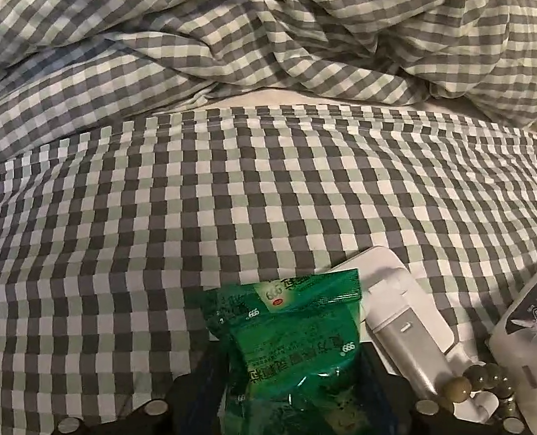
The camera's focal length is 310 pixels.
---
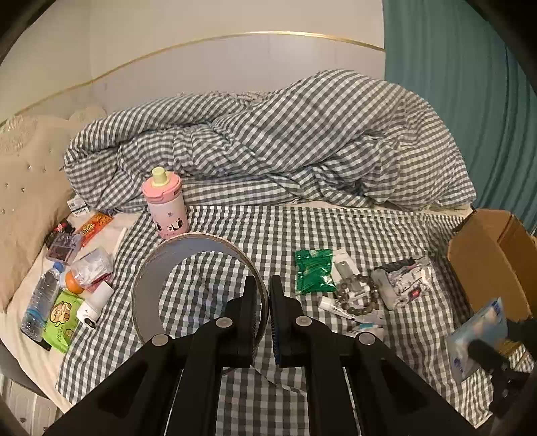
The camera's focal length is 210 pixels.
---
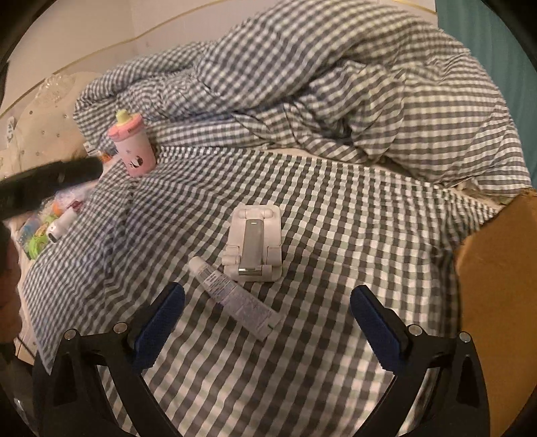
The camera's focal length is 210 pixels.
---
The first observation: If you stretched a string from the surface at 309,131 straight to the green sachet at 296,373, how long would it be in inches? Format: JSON {"answer_in": 6.8}
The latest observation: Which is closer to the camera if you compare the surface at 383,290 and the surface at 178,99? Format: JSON {"answer": "surface at 383,290"}
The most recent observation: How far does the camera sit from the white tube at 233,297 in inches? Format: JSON {"answer_in": 8.0}
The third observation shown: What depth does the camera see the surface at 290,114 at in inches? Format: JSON {"answer_in": 13.9}
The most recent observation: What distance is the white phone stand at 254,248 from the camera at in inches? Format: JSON {"answer_in": 9.1}
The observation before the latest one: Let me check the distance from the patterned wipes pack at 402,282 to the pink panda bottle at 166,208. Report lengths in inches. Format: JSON {"answer_in": 18.4}
